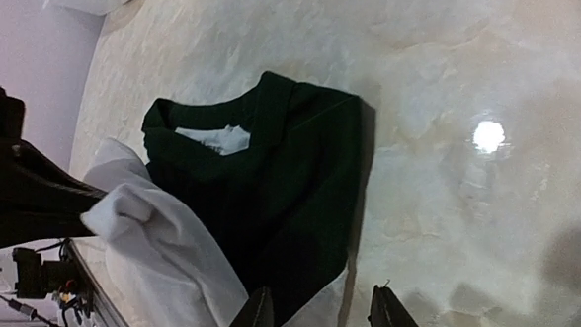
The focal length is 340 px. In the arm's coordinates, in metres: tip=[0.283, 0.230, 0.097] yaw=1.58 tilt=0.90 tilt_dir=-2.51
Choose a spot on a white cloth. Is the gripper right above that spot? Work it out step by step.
White cloth: at (165, 262)
Going straight down, the gripper lands at: (420, 263)
Gap right in the picture ≈ -0.064 m
Gap up in the picture ≈ 0.008 m
Picture right, in the arm's axes = (cos(yaw), sin(yaw)) = (cos(1.58), sin(1.58)) = (-0.009, 1.000)
Picture up, in the arm's axes = (-sin(yaw), cos(yaw)) = (-1.000, -0.009)
Move = gap right * picture right + gap up * picture up = -0.064 * (-0.009, 1.000) + 0.008 * (-1.000, -0.009) = (-0.007, -0.064) m
Target = tip + move = (0.283, 0.230) + (-0.007, -0.064) = (0.276, 0.166) m
Length of the move = sqrt((-0.007)^2 + (-0.064)^2) = 0.064 m
Lined up (within 0.02 m)? 0.064 >= 0.02, so no
